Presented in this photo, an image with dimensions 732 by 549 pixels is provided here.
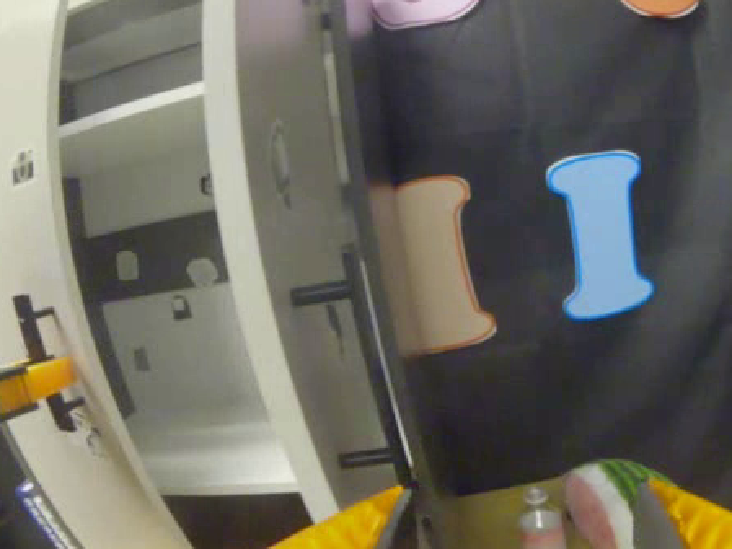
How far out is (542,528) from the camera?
1.791 feet

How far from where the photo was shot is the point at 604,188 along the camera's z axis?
0.587 metres

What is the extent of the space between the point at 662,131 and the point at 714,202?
12.5 cm

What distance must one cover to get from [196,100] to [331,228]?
0.754 feet

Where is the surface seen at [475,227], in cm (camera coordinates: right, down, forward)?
(13.5, -6.7, 64.0)

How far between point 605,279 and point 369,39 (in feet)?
1.431

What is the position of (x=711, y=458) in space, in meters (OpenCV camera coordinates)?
(0.520, 0.338, 0.639)

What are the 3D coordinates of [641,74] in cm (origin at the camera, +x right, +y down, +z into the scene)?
(32.7, -29.2, 54.1)

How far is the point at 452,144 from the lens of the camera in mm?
621

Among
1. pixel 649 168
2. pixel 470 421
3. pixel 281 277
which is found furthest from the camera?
pixel 470 421

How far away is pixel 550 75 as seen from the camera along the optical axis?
57.3 cm

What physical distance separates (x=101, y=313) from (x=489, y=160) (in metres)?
0.601

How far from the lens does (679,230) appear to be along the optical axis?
0.574 metres

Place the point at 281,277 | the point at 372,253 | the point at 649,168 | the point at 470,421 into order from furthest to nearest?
the point at 470,421, the point at 649,168, the point at 372,253, the point at 281,277

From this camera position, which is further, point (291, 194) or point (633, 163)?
point (633, 163)

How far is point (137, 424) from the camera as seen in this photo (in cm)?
68.8

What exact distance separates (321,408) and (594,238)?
0.507 metres

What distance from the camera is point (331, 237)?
0.313 m

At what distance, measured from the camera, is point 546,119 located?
0.588 metres

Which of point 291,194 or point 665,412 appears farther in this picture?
point 665,412

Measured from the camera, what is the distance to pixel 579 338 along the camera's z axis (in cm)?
65.4

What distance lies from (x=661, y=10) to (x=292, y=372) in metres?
0.657
